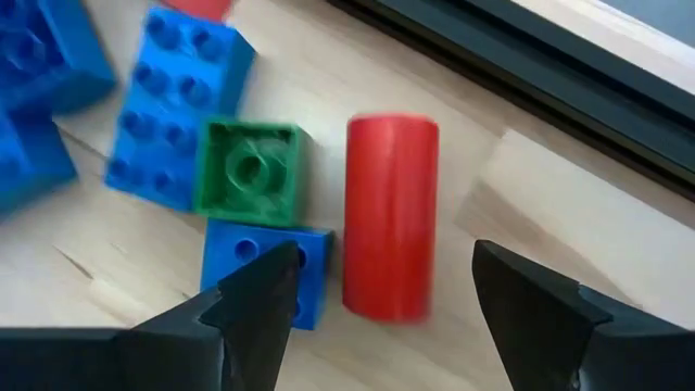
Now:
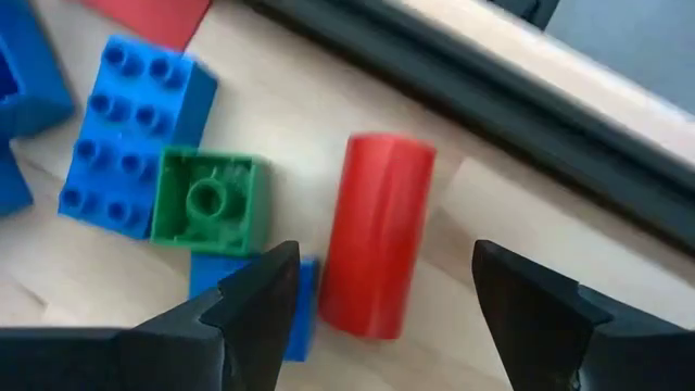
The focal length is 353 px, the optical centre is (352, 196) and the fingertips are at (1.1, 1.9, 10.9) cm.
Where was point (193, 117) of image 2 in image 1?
[233, 88]
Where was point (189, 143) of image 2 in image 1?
[230, 114]
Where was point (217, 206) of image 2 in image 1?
[258, 177]
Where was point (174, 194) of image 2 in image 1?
[213, 165]
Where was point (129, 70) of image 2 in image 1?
[171, 42]
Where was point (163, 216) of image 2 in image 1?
[207, 188]
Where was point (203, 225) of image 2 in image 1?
[245, 196]
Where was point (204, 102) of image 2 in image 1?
[241, 71]
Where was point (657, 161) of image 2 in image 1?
out of view
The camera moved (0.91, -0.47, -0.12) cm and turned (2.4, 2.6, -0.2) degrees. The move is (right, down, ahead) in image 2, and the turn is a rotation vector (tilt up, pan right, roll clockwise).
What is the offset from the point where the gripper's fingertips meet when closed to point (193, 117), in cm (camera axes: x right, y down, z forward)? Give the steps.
Same point in image 1: (233, 88)
Lens distortion: small
Without the rotation = (233, 88) rotated by (-2.4, -2.6, 0.2) degrees = (217, 102)
Parallax in x = 217 - 193 = 24 px
Pixels from centre = 217 - 352 = -135 px
Depth = (focal length × move right - pixels from centre × move ahead) / parallax = (353 × 0.91 - (-135) × (-0.12)) / 24 = (321.23 - 16.2) / 24 = 305.03 / 24 = 12.7 cm
Right of the camera = (x - centre x) × depth / focal length = (193 - 352) × 12.7 / 353 = -5.7 cm
Down from the camera = (y - centre y) × depth / focal length = (117 - 196) × 12.7 / 353 = -2.8 cm
From the fingertips = (right, down, depth) - fingertips = (-5.7, -2.8, 12.7) - (1.1, 1.9, 10.9) = (-6.8, -4.7, 1.8) cm
Between the fingers? no
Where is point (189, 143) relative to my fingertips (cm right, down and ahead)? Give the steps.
Same point in image 1: (230, 114)
Lens distortion: small
Without the rotation = (230, 114) rotated by (-2.4, -2.6, 0.2) degrees = (213, 128)
Parallax in x = 213 - 189 = 24 px
Pixels from centre = 213 - 352 = -139 px
Depth = (focal length × move right - pixels from centre × move ahead) / parallax = (353 × 0.91 - (-139) × (-0.12)) / 24 = (321.23 - 16.68) / 24 = 304.55 / 24 = 12.7 cm
Right of the camera = (x - centre x) × depth / focal length = (189 - 352) × 12.7 / 353 = -5.9 cm
Down from the camera = (y - centre y) × depth / focal length = (143 - 196) × 12.7 / 353 = -1.9 cm
From the fingertips = (right, down, depth) - fingertips = (-5.9, -1.9, 12.7) - (1.1, 1.9, 10.9) = (-7.0, -3.8, 1.8) cm
Between the fingers? no
